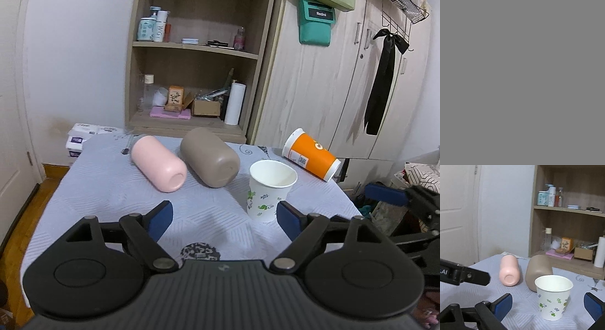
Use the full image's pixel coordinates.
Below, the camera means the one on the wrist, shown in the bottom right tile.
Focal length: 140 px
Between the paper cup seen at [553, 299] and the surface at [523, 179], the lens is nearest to the paper cup seen at [553, 299].
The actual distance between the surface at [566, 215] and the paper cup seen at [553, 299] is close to 87.1 cm.
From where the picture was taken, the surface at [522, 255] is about 138.7 cm away.
